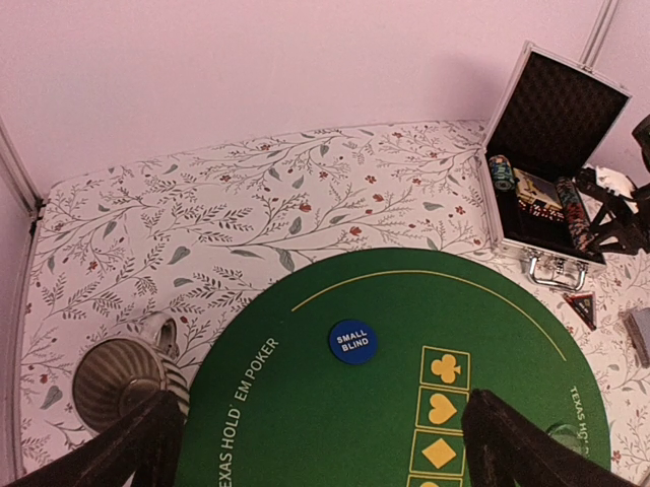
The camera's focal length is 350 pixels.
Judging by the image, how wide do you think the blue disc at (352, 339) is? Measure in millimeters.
around 49 millimetres
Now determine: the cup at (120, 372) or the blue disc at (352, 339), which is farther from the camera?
the blue disc
